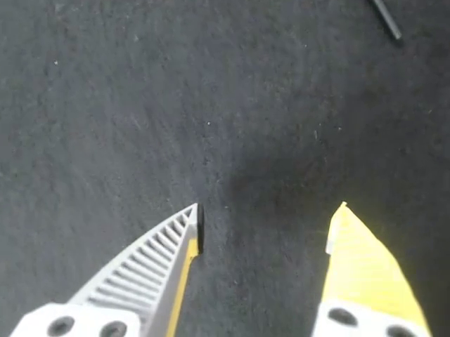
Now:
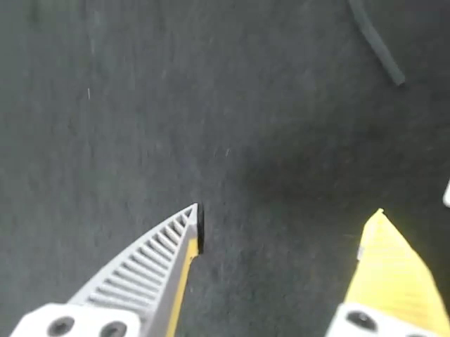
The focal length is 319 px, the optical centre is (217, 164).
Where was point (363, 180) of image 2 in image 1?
[356, 149]
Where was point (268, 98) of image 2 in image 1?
[251, 63]
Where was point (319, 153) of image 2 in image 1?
[308, 122]
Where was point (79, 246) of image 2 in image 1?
[54, 233]
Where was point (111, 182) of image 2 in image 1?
[85, 163]
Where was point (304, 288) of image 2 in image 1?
[296, 269]
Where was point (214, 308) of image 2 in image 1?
[200, 294]
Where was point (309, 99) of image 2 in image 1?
[296, 62]
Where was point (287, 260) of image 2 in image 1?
[277, 240]
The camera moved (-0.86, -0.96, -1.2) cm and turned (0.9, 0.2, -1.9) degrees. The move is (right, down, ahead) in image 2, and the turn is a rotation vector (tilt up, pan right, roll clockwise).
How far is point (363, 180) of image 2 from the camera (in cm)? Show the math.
Same point in image 1: (356, 149)
Lens distortion: small
Corrected for the turn = (356, 149) rotated by (-0.9, -0.2, 1.9) degrees = (355, 159)
Shift in y = 159 - 180 = -21 px
Pixels from centre = 159 - 164 = -5 px
Depth = (focal length × move down - pixels from centre × move ahead) / shift = (319 × (-0.96) - (-5) × (-1.2)) / (-21) = (-306.24 - 6) / (-21) = -312.24 / (-21) = 14.9 cm
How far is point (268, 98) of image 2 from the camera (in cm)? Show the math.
Same point in image 1: (251, 63)
Lens distortion: small
Corrected for the turn = (251, 63) rotated by (-0.9, -0.2, 1.9) degrees = (253, 70)
Shift in y = 70 - 98 = -28 px
Pixels from centre = 70 - 164 = -94 px
Depth = (focal length × move down - pixels from centre × move ahead) / shift = (319 × (-0.96) - (-94) × (-1.2)) / (-28) = (-306.24 - 112.8) / (-28) = -419.04 / (-28) = 15.0 cm
